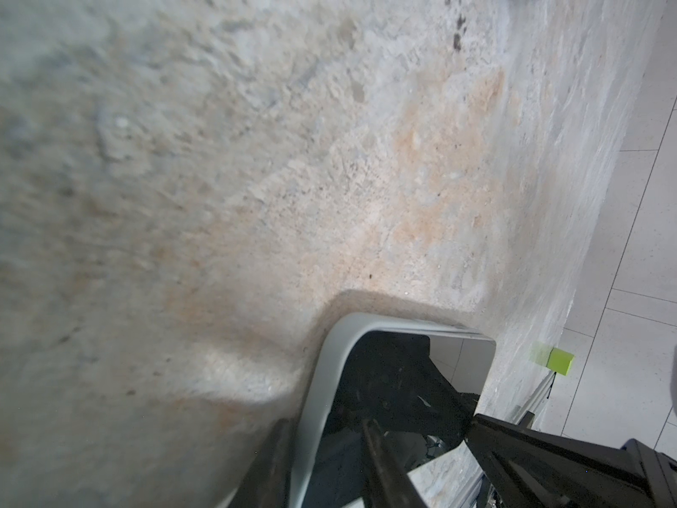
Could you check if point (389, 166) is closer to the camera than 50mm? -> no
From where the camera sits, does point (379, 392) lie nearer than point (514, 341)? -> yes
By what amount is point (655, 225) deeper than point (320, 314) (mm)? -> 438
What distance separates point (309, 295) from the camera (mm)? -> 89
